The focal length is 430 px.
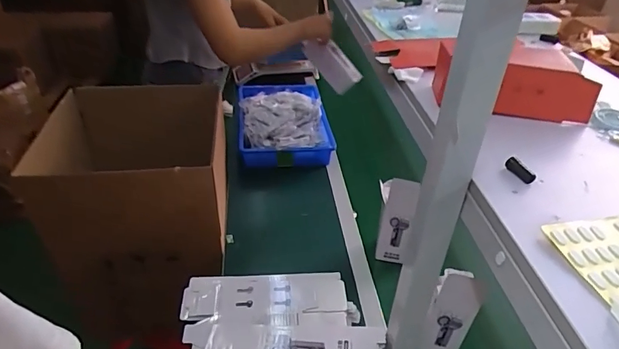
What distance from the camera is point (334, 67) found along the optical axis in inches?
51.56

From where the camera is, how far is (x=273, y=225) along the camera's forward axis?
1.396 meters

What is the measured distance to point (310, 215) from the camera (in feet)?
4.475

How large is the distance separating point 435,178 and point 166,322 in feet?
2.589

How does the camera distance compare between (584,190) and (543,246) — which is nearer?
(543,246)

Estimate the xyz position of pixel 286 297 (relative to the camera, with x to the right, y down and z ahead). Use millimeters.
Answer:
(-43, 233, 816)

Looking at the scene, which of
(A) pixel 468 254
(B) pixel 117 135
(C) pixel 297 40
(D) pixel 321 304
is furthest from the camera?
(C) pixel 297 40

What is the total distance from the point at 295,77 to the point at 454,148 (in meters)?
1.327

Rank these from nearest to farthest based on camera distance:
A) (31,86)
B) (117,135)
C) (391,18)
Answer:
(391,18)
(117,135)
(31,86)

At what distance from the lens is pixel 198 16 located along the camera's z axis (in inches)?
42.41

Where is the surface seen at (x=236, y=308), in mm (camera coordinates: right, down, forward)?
(-135, 248, 795)

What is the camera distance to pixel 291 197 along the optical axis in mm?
1354

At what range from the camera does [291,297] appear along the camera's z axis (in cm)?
81.5

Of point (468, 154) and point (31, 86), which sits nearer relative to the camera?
point (468, 154)

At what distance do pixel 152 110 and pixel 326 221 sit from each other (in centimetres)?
61.4

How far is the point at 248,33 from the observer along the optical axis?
3.653 ft

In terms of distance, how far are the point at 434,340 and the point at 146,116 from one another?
2.846 feet

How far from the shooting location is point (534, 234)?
435 millimetres

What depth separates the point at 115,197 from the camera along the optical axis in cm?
89.6

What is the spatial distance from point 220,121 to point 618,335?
1093mm

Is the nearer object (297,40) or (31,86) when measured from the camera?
(297,40)

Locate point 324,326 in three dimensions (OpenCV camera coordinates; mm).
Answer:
(27, 269, 758)

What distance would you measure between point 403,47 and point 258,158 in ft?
2.007
